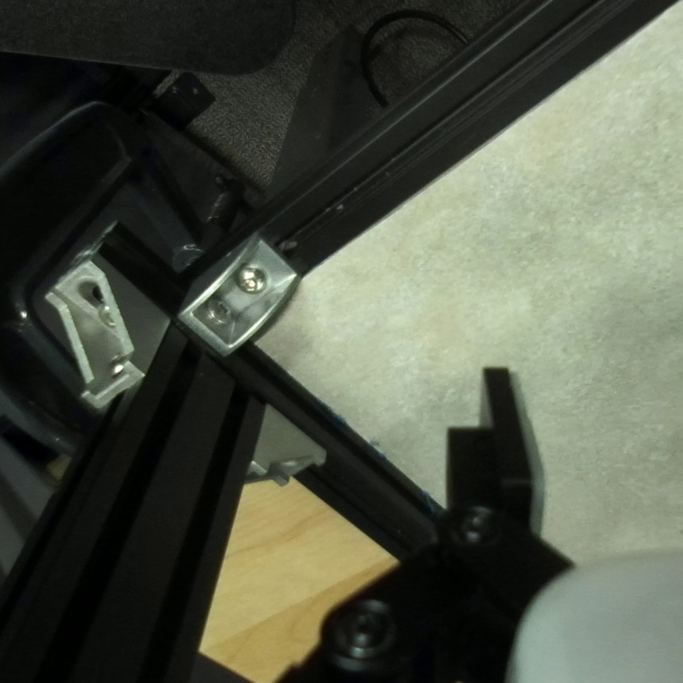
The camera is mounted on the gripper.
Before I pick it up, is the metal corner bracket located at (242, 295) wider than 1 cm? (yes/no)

yes

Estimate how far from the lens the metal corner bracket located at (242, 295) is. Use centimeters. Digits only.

23

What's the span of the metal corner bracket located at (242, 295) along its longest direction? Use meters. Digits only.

0.03

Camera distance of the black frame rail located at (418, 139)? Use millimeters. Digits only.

207

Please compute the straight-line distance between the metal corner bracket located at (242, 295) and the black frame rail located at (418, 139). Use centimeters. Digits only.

7

